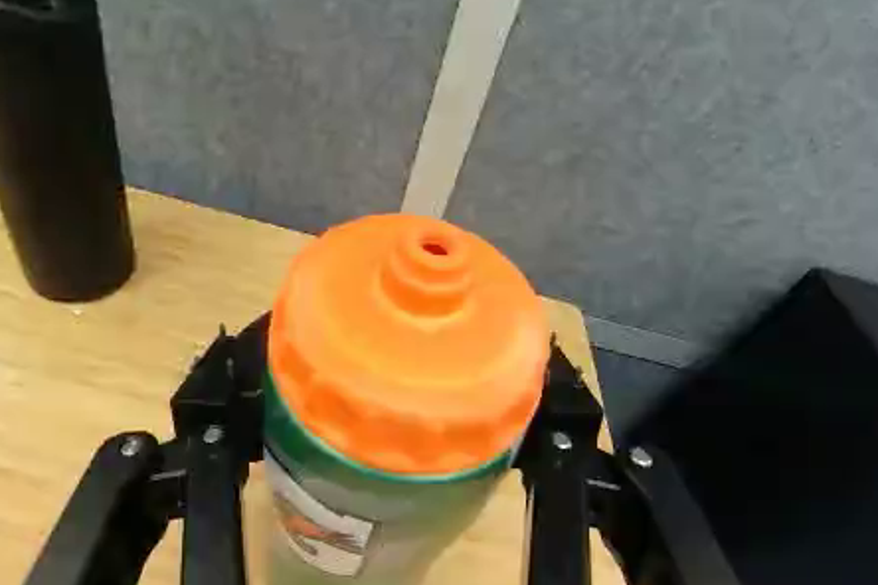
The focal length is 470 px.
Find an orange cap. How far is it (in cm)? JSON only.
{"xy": [410, 333], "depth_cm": 9.8}
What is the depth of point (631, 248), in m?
0.45
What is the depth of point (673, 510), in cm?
10.6
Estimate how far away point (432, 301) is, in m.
0.10
